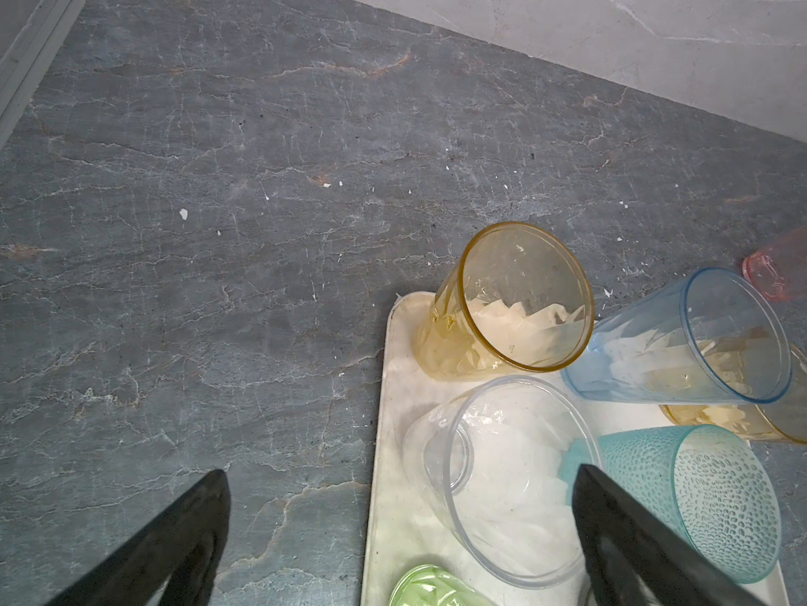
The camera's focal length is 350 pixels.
Input: Tell me the distance from the camera to the pale blue tumbler at (694, 345).
(1) 12.2 cm
(2) 21.0 cm
Output: 2
Input: Compute the x-y correction (gripper frame, no approach) needed to point the gripper at the tray at (409, 538).
(1) 0.5 cm to the right, then 18.5 cm up
(2) 0.5 cm to the right, then 18.5 cm down
Output: 2
Input: How far away is the translucent teal dotted tumbler at (694, 474) from the hand's fingertips?
(1) 21.6 cm
(2) 15.0 cm
Output: 1
Input: By how much should the gripper move forward to bring its tips level with the tray at (409, 538)?
(1) 5.8 cm
(2) 9.6 cm
Output: 2
Input: Gripper needs to go left or right to reach the pale blue tumbler at (694, 345)?
(1) right
(2) left
Output: 1
